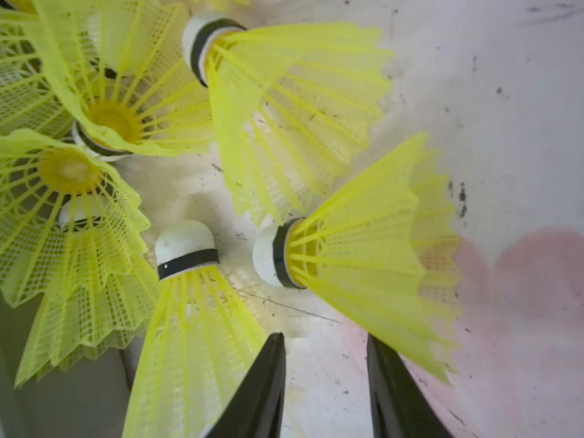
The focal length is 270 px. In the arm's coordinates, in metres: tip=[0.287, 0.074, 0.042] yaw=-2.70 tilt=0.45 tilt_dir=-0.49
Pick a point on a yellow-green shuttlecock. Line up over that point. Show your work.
Yellow-green shuttlecock: pixel (301, 138)
Where the gripper would land: (343, 305)
Error right in the image ≈ -0.018 m
Error up in the image ≈ 0.072 m
Image right, in the arm's axes = (cos(yaw), sin(yaw)) = (cos(-2.70), sin(-2.70)) = (-0.904, -0.427)
Image up, in the arm's axes = (-sin(yaw), cos(yaw)) = (0.427, -0.904)
Move = error right · image right + error up · image up = -0.018 · (-0.904, -0.427) + 0.072 · (0.427, -0.904) = (0.047, -0.057) m
Target = tip + move = (0.287, 0.074) + (0.047, -0.057) = (0.334, 0.017) m
Distance to move = √(0.047² + (-0.057)²) = 0.074 m
Already lined up (within 0.02 m)? 0.074 ≥ 0.02, so no
